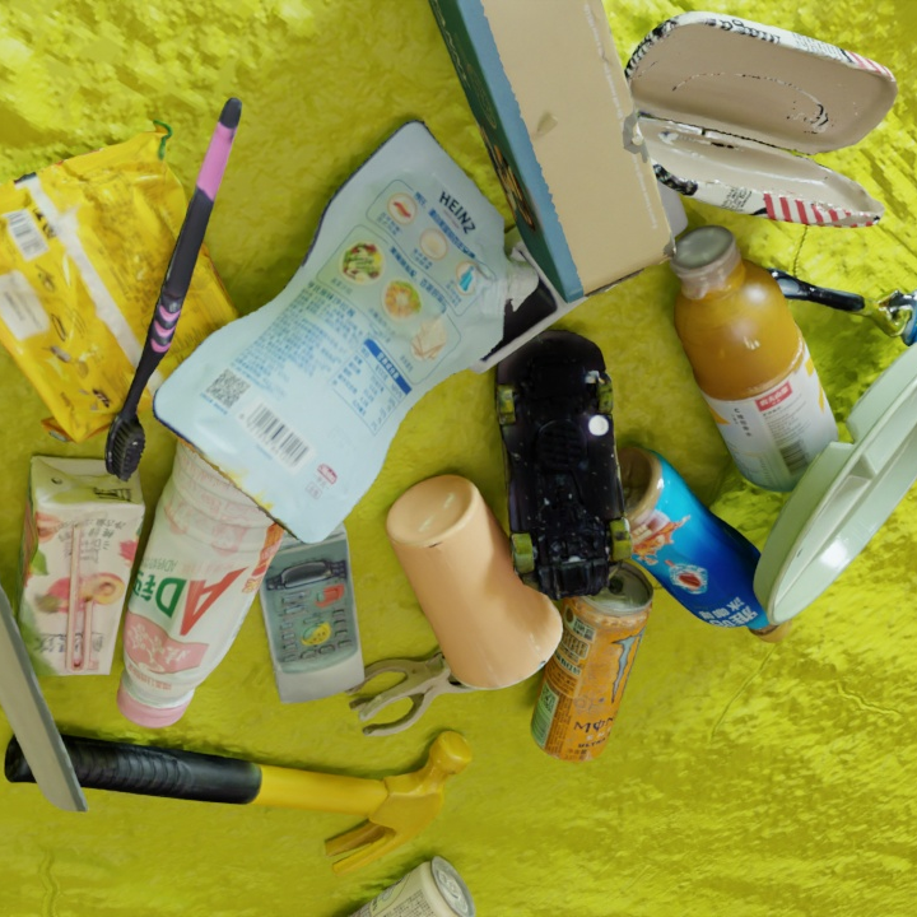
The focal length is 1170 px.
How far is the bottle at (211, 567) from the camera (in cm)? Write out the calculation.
Opposite edges: (231, 482), (148, 728)
Real size parallel to the image plane ≈ 14.1 cm
Size in pixels = √((231 − 148)² + (728 − 482)²) = 260 px
Distance = focal length × real size ÷ size in pixels = 1170 × 14.1 ÷ 260 = 63.5 cm
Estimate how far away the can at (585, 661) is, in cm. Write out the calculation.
Opposite edges: (624, 562), (560, 760)
Real size parallel to the image plane ≈ 14.3 cm
Size in pixels = √((624 − 560)² + (760 − 562)²) = 208 px
Distance = focal length × real size ÷ size in pixels = 1170 × 14.3 ÷ 208 = 80.4 cm
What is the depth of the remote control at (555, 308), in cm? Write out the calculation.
Opposite edges: (471, 369), (687, 215)
Real size parallel to the image plane ≈ 14.3 cm
Size in pixels = √((687 − 471)² + (369 − 215)²) = 265 px
Distance = focal length × real size ÷ size in pixels = 1170 × 14.3 ÷ 265 = 63.1 cm
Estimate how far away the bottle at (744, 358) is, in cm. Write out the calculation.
Opposite edges: (683, 232), (798, 481)
Real size parallel to the image plane ≈ 16.3 cm
Size in pixels = √((798 − 683)² + (481 − 232)²) = 274 px
Distance = focal length × real size ÷ size in pixels = 1170 × 16.3 ÷ 274 = 69.6 cm
